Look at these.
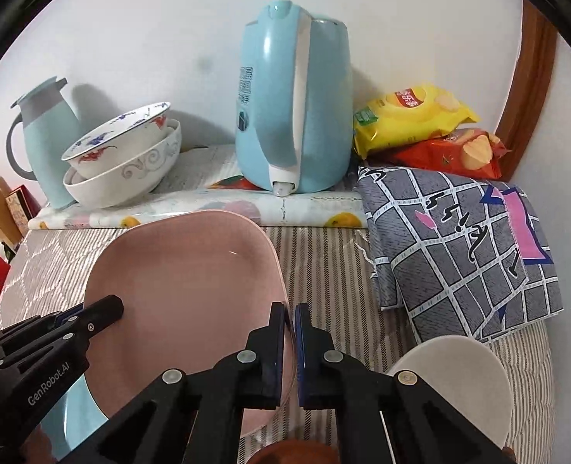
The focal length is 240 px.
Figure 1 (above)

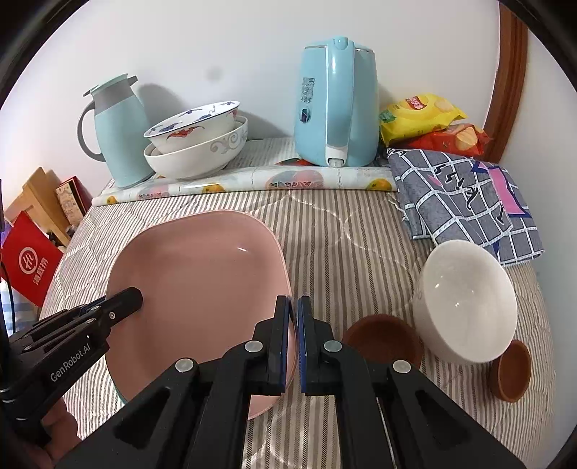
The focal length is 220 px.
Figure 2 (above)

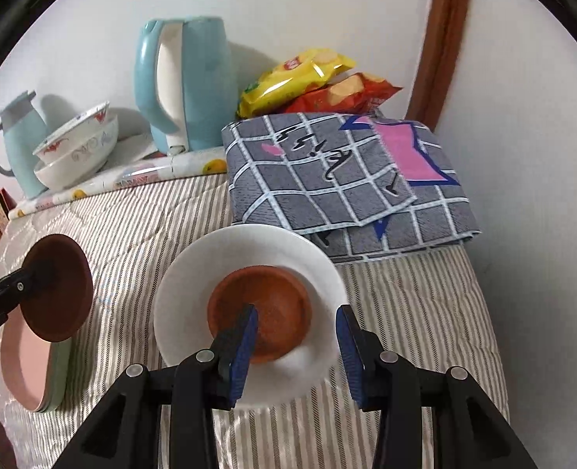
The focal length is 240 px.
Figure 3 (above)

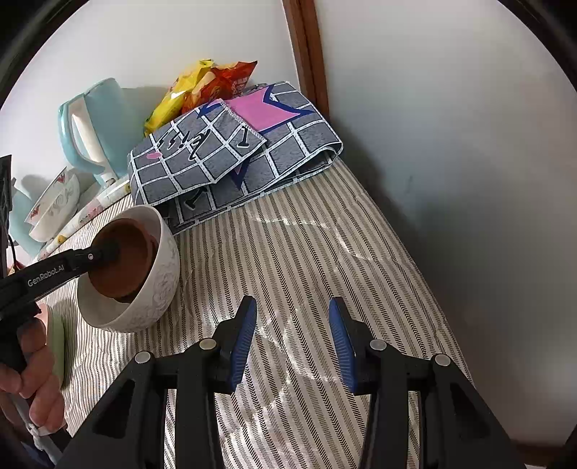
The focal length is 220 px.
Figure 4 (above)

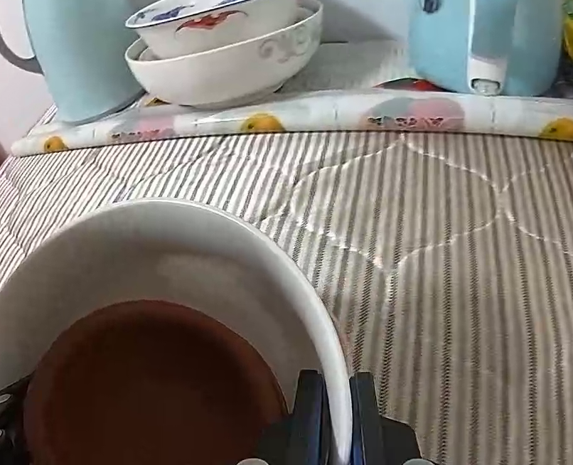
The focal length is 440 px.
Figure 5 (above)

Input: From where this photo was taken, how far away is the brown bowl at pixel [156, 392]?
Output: 12.0cm.
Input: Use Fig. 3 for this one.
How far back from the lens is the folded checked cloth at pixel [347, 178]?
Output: 24.3cm.
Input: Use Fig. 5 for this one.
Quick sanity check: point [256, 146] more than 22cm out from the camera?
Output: Yes.
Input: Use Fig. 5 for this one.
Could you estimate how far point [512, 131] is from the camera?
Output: 30.6cm.
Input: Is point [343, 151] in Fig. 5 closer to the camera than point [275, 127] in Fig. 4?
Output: No.
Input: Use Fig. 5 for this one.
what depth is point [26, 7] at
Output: 37.2cm.
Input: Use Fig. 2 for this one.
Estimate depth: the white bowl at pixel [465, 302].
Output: 19.4cm.
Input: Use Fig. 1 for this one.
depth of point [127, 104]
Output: 31.3cm.
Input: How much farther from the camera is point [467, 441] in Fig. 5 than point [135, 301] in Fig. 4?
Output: 6.1cm.
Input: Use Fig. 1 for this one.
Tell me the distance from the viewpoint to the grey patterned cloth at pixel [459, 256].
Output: 17.9cm.
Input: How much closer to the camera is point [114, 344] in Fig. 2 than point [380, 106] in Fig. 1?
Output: 17.0cm.
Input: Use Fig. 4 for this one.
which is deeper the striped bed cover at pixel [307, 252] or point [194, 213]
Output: Point [194, 213].
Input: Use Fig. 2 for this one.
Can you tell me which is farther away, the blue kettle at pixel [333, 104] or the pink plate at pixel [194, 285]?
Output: The blue kettle.
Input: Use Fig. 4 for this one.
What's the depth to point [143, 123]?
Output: 30.3cm.
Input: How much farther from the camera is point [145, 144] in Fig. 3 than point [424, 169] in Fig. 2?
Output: 11.9cm.
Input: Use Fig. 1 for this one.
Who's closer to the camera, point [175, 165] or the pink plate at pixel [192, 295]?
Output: The pink plate at pixel [192, 295].
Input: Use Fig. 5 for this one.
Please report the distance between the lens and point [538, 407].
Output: 18.3cm.
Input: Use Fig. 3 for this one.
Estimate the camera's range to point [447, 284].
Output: 20.8cm.
